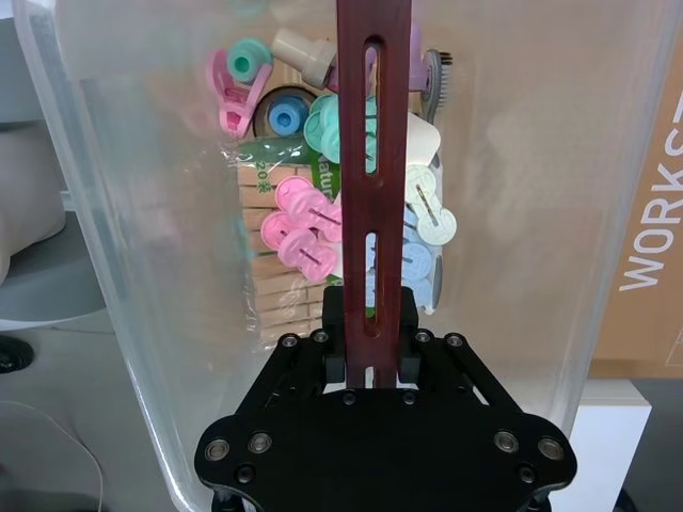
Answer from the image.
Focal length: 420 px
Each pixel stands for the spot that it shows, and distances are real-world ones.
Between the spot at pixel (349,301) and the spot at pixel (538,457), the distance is seven centimetres.
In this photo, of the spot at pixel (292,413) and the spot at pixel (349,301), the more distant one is the spot at pixel (349,301).
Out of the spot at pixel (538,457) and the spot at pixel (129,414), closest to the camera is the spot at pixel (538,457).
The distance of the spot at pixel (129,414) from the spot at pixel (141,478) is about twenty-eight centimetres.
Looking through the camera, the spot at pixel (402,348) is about fifteen centimetres away.
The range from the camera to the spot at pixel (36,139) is forty centimetres.
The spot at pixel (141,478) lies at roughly one hundred thirty-six centimetres from the camera.
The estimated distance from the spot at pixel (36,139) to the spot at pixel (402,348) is forty-three centimetres.
